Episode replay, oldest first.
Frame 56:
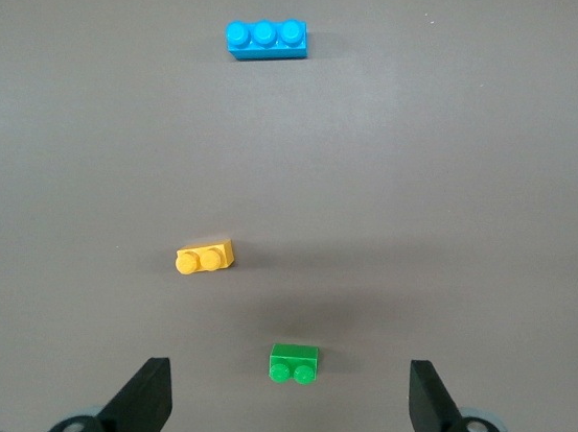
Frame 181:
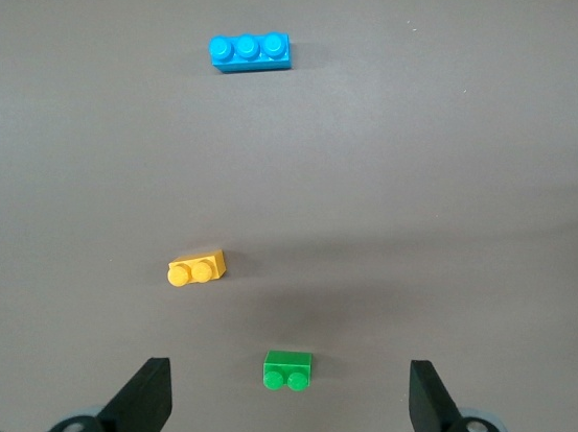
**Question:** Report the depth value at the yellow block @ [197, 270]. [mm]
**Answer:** 515 mm.

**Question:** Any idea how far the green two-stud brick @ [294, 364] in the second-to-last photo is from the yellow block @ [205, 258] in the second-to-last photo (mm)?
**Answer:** 181 mm.

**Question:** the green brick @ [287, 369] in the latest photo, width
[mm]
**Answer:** 63 mm.

